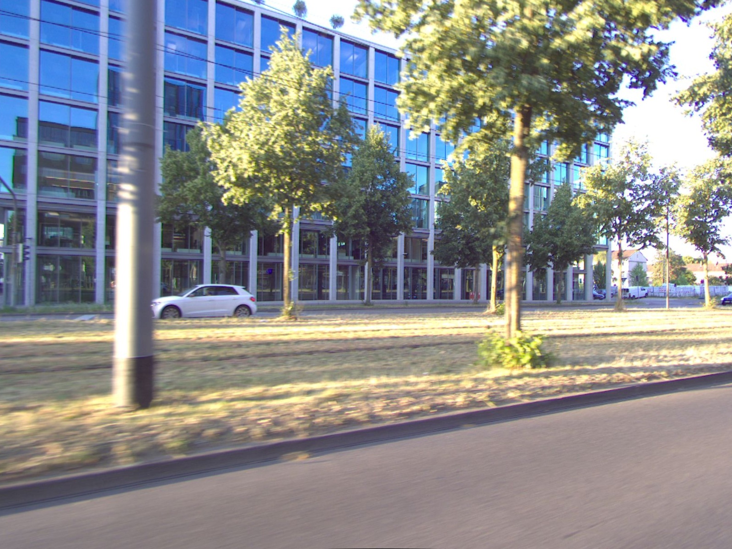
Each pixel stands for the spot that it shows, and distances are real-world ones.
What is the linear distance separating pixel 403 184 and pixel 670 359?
25816 mm

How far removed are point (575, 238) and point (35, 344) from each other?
39473mm

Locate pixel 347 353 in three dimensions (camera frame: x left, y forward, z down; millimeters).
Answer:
(344, 8300, 1394)

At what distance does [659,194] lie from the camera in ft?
82.6

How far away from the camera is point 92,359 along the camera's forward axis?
7.39m

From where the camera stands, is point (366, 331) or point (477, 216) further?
point (477, 216)

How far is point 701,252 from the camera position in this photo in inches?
1213

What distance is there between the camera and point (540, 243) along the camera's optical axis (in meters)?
42.6

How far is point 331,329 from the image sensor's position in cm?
1215

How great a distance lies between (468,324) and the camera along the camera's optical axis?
46.0 ft

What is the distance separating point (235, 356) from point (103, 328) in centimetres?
613

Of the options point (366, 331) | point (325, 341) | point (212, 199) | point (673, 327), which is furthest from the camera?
point (212, 199)

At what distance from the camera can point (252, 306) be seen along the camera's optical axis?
59.3 ft

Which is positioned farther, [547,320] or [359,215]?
[359,215]

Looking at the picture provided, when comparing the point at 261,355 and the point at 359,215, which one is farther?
the point at 359,215

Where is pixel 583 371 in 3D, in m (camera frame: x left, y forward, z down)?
(-3.09, 6.26, 1.32)

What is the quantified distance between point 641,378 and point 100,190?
3736 centimetres

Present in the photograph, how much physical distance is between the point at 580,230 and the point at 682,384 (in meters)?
39.4

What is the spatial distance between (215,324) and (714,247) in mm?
33745

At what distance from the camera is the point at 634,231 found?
27.5 m

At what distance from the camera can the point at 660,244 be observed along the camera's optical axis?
26.7m

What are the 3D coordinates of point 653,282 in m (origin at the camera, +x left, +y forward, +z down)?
(-49.30, 75.35, 1.41)

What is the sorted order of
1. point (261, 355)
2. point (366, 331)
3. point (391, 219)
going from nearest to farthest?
point (261, 355)
point (366, 331)
point (391, 219)
